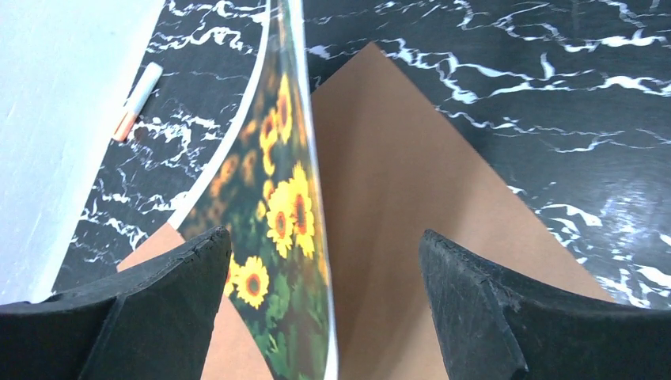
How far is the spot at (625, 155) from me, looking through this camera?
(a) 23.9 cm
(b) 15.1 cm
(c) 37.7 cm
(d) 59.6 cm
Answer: (a)
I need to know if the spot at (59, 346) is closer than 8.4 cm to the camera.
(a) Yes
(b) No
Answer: (a)
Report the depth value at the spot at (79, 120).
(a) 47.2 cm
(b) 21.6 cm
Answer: (a)
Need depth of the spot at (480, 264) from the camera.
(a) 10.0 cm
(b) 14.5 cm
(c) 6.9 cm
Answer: (a)
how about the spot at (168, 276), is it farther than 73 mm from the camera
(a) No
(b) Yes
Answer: (b)
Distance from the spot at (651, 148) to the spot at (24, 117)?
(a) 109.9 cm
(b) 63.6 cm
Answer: (b)
